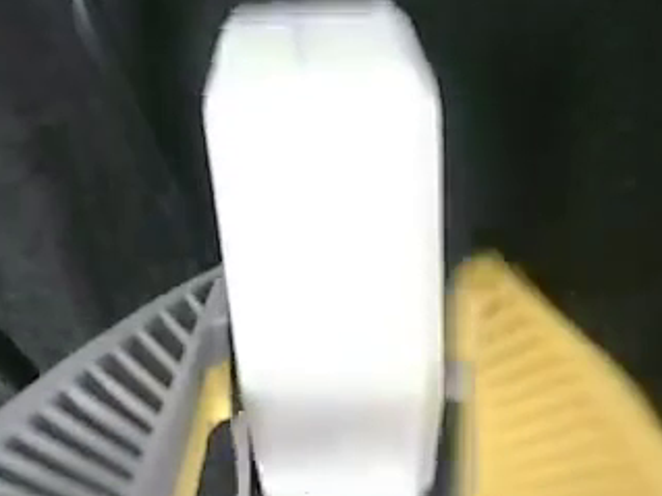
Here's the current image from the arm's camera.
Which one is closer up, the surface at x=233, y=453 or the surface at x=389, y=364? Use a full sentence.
Checking the surface at x=233, y=453 against the surface at x=389, y=364, the one with less depth is the surface at x=389, y=364.
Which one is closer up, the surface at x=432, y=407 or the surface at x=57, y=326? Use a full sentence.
Checking the surface at x=432, y=407 against the surface at x=57, y=326, the one with less depth is the surface at x=432, y=407.
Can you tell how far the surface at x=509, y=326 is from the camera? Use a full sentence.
From the lens, the surface at x=509, y=326 is about 11.1 cm away.
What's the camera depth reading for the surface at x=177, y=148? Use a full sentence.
The estimated depth of the surface at x=177, y=148 from the camera is 11.8 cm.
